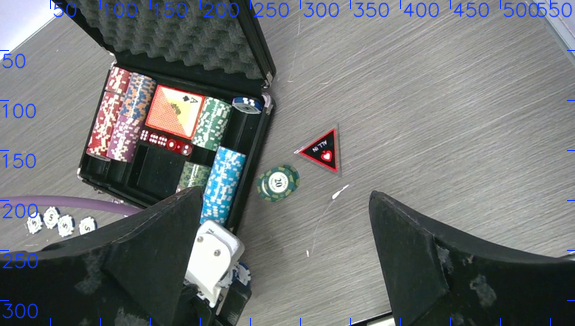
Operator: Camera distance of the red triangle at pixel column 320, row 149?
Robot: 380mm.
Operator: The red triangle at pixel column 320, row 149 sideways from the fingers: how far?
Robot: 43mm right.
